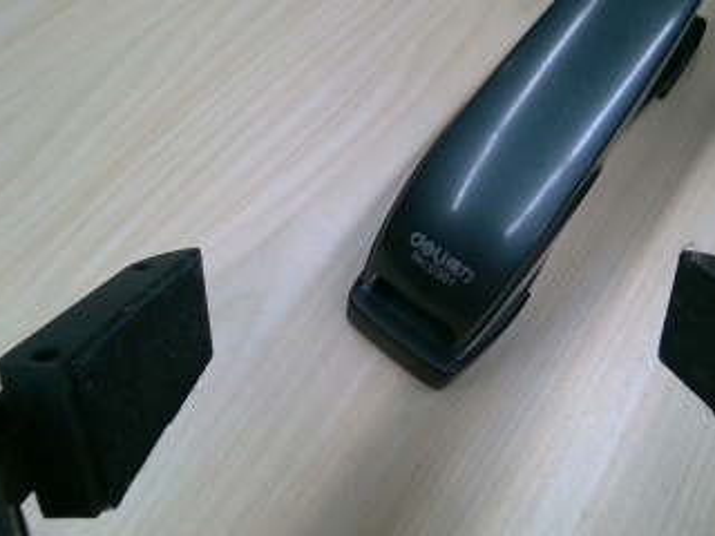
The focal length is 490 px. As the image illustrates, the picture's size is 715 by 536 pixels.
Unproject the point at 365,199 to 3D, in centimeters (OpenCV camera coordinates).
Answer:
(0.4, -2.8, 19.9)

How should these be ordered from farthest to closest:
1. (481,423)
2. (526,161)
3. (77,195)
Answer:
(77,195) > (481,423) > (526,161)

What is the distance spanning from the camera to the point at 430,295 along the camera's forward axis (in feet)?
0.452

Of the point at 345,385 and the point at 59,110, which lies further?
the point at 59,110

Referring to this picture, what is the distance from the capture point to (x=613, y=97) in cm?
13.2

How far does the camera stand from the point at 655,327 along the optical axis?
173 mm

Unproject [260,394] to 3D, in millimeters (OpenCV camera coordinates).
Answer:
(-32, 43, 167)

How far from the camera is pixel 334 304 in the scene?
180 millimetres

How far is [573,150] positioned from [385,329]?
7.9 centimetres

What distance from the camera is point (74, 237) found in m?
0.193

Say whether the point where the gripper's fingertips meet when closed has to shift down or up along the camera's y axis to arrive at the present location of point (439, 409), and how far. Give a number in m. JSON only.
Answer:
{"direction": "down", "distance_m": 0.046}

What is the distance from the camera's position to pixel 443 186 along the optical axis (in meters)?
0.135

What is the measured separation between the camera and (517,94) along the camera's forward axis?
137 millimetres

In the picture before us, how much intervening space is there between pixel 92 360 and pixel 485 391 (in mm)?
131

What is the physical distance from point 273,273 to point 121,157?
8.4cm

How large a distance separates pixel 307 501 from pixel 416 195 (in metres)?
0.100

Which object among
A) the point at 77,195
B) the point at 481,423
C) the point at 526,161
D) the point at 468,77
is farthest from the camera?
the point at 468,77

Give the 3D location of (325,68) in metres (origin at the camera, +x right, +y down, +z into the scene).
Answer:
(-0.015, -0.094, 0.230)

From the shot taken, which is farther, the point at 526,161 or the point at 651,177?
the point at 651,177

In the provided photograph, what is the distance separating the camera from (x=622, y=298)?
0.586 ft

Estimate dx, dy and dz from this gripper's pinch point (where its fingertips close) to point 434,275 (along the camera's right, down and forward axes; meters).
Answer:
(0.002, 0.000, 0.025)

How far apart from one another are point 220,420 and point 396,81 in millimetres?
164

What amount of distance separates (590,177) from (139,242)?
16.1 cm

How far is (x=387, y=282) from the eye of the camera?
0.514 ft

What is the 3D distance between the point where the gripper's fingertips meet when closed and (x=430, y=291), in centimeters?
2.7

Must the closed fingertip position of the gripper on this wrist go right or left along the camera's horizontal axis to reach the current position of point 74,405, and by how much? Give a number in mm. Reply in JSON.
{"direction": "left", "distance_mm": 55}
